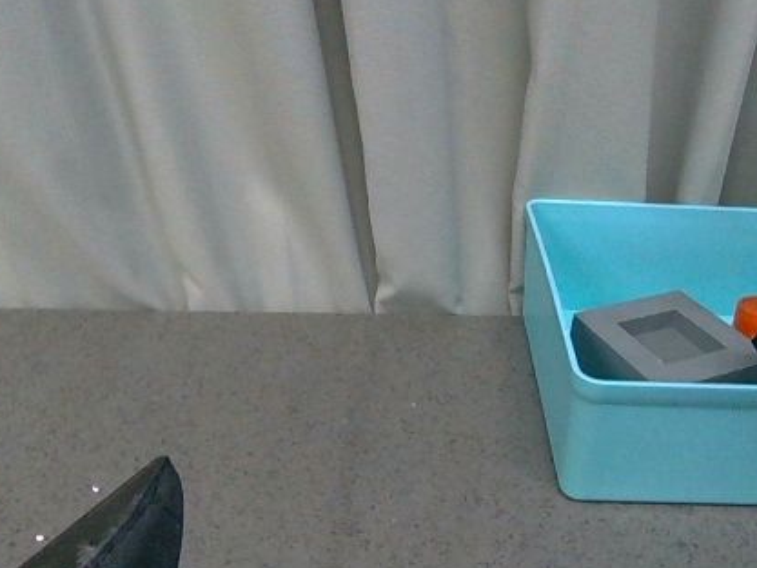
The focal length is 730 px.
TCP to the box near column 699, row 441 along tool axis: 25.0 cm
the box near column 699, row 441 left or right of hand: right
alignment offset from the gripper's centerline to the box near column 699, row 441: right: 15.7 cm, down: 18.9 cm
